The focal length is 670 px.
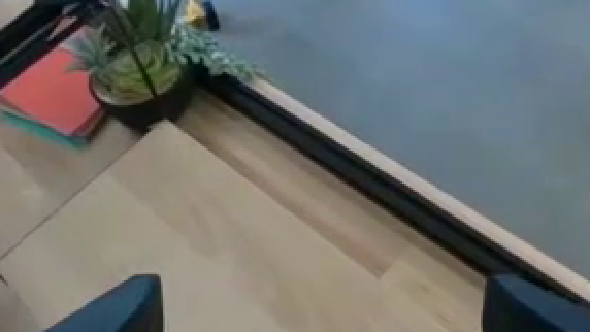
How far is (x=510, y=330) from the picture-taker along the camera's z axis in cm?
9.6

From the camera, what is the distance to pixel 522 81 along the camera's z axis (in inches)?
63.86

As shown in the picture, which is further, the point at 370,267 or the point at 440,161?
the point at 440,161

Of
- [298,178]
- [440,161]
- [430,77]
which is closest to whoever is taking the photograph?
[298,178]

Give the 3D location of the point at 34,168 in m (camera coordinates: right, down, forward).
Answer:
(-0.266, 0.002, 0.668)

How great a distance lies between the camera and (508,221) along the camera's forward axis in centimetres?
140.3

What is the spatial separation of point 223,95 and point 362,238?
21.8cm

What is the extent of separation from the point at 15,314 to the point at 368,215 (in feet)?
1.039

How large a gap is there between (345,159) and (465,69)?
118.2 cm

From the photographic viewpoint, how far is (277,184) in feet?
1.958

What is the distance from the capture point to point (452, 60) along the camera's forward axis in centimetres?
170.7

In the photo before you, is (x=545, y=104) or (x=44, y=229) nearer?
(x=44, y=229)

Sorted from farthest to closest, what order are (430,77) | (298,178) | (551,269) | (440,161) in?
(430,77)
(440,161)
(298,178)
(551,269)

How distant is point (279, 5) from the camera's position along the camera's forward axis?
6.520ft

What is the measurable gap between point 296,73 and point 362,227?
50.64 inches

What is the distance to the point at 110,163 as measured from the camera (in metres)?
0.591

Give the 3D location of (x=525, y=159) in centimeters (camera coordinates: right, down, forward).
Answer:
(50.0, -1.2, 148.8)

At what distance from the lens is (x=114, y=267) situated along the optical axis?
52.4 cm

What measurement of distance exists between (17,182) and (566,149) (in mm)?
1195

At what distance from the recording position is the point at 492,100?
160.6 cm

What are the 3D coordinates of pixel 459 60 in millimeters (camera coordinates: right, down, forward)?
(407, -261, 1701)

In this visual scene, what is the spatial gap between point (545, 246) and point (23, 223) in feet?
3.457

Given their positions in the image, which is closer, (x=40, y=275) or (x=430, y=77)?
(x=40, y=275)
